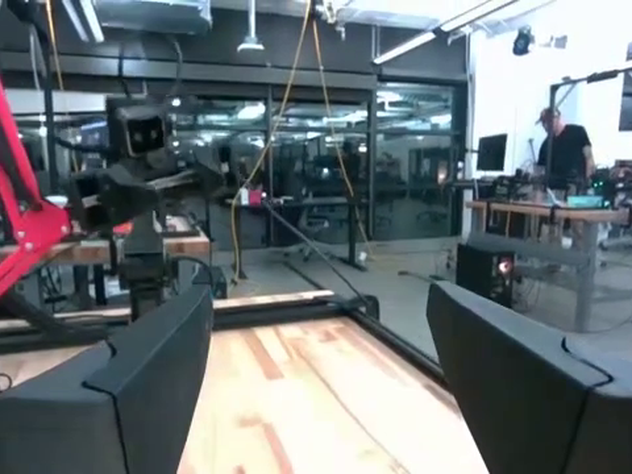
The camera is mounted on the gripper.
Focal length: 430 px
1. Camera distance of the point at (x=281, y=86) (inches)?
175.1 in
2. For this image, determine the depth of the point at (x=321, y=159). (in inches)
181.6 in
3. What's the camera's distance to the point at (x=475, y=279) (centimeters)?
341.1 cm
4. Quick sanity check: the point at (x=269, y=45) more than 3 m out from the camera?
Yes
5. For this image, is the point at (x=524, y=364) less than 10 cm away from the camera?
Yes
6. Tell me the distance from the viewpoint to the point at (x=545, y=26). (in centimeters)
448.7 cm
